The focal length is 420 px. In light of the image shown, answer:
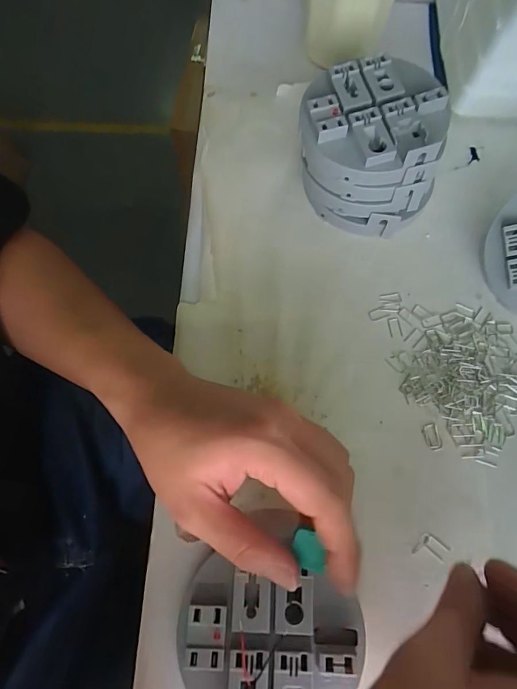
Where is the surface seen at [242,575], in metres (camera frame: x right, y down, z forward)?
(-0.009, 0.131, 0.236)

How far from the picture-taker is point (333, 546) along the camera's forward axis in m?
0.193

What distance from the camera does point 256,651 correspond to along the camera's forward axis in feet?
0.730

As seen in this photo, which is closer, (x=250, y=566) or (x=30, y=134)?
(x=250, y=566)

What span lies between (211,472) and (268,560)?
0.052 metres

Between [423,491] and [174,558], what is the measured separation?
0.537 ft

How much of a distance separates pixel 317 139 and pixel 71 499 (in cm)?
34.9

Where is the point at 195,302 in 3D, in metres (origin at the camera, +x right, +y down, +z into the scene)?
(-0.048, -0.032, 0.313)

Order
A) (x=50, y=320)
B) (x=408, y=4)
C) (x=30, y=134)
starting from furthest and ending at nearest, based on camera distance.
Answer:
(x=30, y=134) → (x=408, y=4) → (x=50, y=320)

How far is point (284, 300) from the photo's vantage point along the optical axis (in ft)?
1.032

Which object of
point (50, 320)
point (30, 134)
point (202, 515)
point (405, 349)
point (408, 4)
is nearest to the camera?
point (202, 515)

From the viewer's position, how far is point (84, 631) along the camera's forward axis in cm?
33.7

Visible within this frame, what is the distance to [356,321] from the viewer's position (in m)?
0.311

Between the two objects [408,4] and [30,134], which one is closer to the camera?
[408,4]

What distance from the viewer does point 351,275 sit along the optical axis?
325mm

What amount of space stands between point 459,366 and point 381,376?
2.27 inches

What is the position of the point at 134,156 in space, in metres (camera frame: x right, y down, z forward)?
(-0.398, -0.603, 1.331)

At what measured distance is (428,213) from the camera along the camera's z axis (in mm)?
349

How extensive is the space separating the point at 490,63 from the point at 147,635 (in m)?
0.471

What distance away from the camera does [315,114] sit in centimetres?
29.0

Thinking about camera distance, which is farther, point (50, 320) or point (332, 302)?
point (332, 302)

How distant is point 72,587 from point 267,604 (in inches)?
8.11

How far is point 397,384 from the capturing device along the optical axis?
0.296m
